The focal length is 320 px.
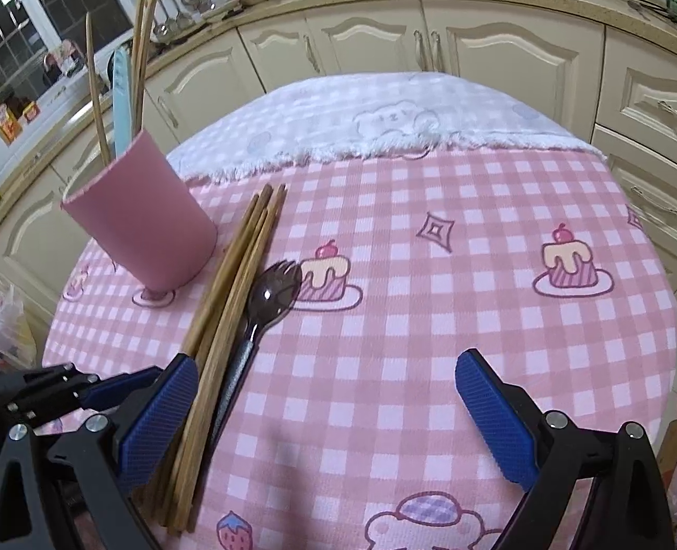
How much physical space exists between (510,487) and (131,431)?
0.15m

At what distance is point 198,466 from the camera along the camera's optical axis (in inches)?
5.67

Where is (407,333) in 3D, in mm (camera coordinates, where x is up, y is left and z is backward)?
(-30, -36, -163)

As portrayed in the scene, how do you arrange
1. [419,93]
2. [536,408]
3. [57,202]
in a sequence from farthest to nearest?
[57,202] > [419,93] > [536,408]

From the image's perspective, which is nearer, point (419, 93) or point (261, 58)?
point (419, 93)

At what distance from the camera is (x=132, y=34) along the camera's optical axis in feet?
3.44

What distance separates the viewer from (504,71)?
0.52 metres

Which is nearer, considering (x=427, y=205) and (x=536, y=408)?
(x=536, y=408)

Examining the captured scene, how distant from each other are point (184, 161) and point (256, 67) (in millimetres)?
1013

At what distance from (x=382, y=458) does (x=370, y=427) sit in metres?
0.02

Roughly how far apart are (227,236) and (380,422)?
18.3cm

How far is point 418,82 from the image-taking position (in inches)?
12.21

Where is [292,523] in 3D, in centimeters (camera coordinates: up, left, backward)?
(-12.0, 2.1, -12.0)

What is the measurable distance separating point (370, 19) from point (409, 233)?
75.5cm

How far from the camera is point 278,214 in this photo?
24.5 cm

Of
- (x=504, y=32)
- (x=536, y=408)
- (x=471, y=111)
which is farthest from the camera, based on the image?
(x=504, y=32)

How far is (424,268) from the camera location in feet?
0.60

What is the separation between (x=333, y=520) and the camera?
117 millimetres

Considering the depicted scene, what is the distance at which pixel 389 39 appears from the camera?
0.65 meters

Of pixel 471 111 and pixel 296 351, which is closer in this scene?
pixel 296 351

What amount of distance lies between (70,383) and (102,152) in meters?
0.17

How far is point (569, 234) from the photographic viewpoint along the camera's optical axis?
164mm

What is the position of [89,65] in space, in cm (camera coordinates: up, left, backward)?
(17.2, 20.6, -16.3)
